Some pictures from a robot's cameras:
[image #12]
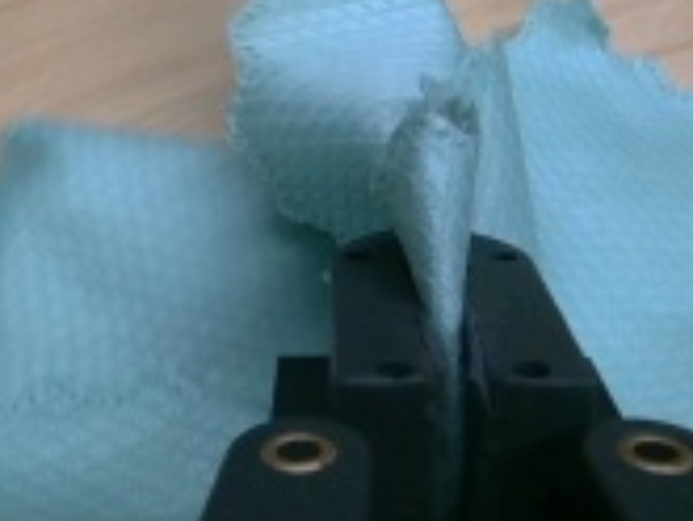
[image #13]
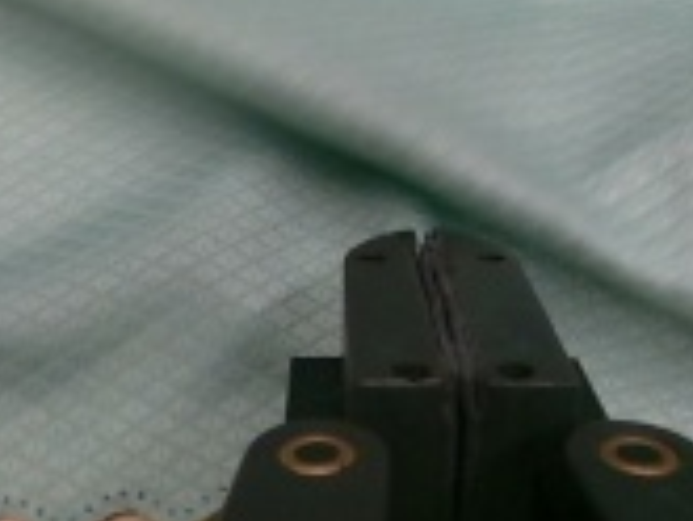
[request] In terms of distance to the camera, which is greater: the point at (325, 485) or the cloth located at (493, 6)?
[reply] cloth located at (493, 6)
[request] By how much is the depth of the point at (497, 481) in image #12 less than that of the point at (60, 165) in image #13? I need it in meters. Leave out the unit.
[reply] 0.029
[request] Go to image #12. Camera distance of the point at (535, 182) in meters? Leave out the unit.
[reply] 0.153
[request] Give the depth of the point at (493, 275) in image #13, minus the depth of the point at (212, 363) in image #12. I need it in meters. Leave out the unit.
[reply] -0.025
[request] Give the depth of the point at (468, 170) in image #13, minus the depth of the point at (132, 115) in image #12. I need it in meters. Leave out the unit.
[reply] -0.053
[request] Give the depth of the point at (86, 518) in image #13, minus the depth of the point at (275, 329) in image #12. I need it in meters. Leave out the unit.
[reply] -0.025
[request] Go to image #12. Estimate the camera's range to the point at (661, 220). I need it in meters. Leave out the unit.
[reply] 0.155
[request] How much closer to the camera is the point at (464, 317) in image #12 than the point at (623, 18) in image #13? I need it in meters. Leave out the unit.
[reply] 0.027
